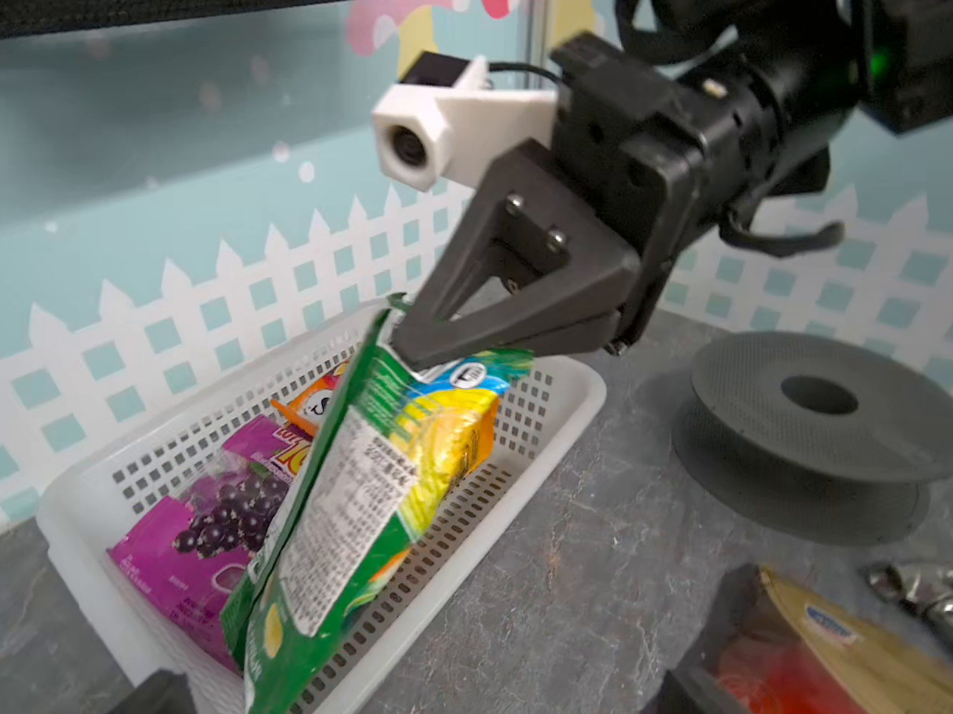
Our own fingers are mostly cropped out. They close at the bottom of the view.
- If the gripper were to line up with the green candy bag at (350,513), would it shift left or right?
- Left.
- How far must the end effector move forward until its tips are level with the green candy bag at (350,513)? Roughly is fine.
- Roughly 7 cm.
